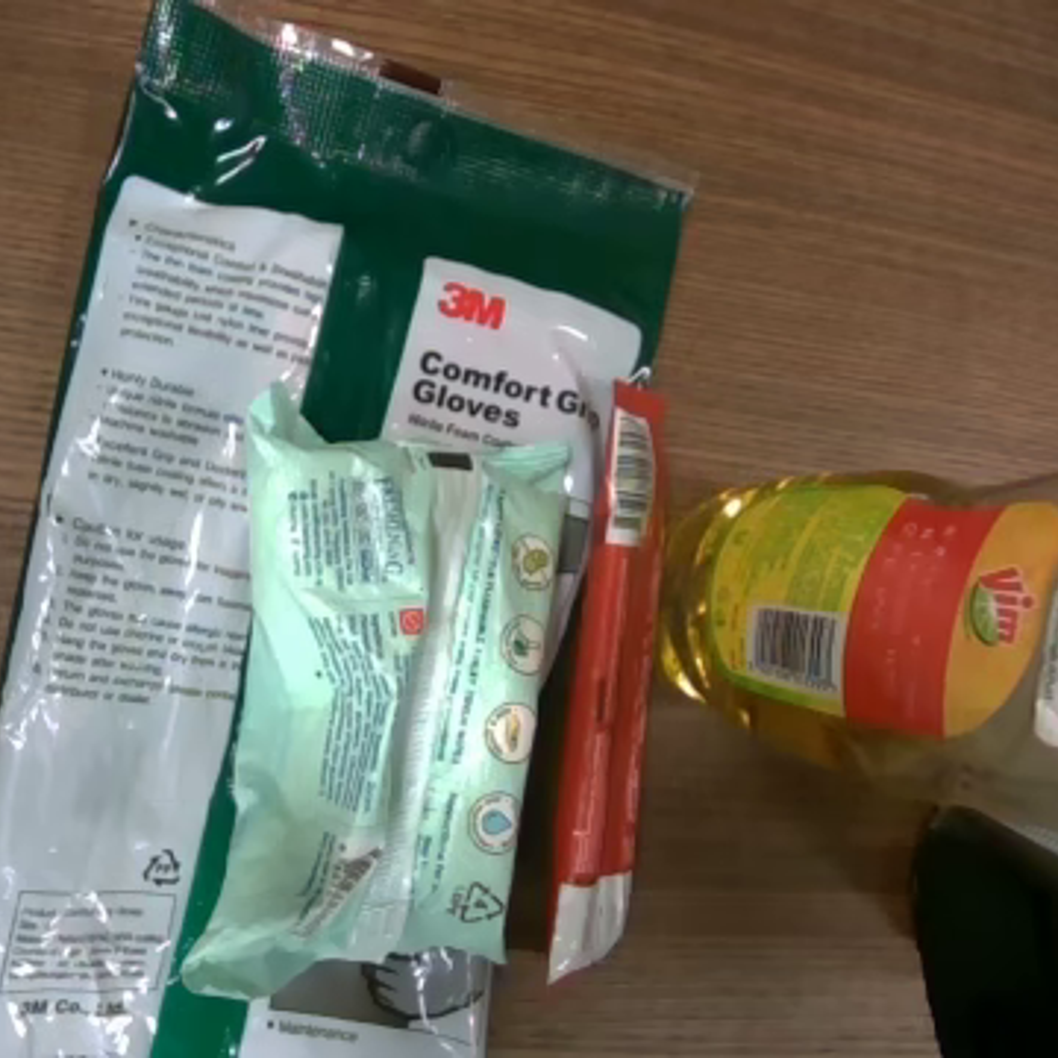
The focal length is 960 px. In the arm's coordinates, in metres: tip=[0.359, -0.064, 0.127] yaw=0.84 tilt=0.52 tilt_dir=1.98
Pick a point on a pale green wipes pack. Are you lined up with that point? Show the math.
Pale green wipes pack: pixel (392, 706)
Spot straight below the gripper: (300, 699)
Error right in the image ≈ 0.018 m
Error up in the image ≈ 0.000 m
Image right, in the arm's axes = (cos(yaw), sin(yaw)) = (cos(0.84), sin(0.84)) = (0.667, 0.745)
Image up, in the arm's axes = (-sin(yaw), cos(yaw)) = (-0.745, 0.667)
Move = error right × image right + error up × image up = 0.018 × (0.667, 0.745) + 0.000 × (-0.745, 0.667) = (0.012, 0.013) m
Goal = tip + move = (0.359, -0.064) + (0.012, 0.013) = (0.371, -0.051) m
Distance to move = √(0.012² + 0.013²) = 0.018 m
Lined up (within 0.02 m)? 0.018 < 0.02, so yes
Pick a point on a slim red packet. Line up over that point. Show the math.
Slim red packet: pixel (598, 706)
Spot straight below the gripper: (300, 699)
Error right in the image ≈ 0.073 m
Error up in the image ≈ -0.007 m
Image right, in the arm's axes = (cos(yaw), sin(yaw)) = (cos(0.84), sin(0.84)) = (0.667, 0.745)
Image up, in the arm's axes = (-sin(yaw), cos(yaw)) = (-0.745, 0.667)
Move = error right × image right + error up × image up = 0.073 × (0.667, 0.745) + (-0.007) × (-0.745, 0.667) = (0.054, 0.050) m
Goal = tip + move = (0.359, -0.064) + (0.054, 0.050) = (0.413, -0.014) m
Distance to move = √(0.054² + 0.050²) = 0.074 m
Lined up to begin with (within 0.02 m)? 0.074 ≥ 0.02, so no
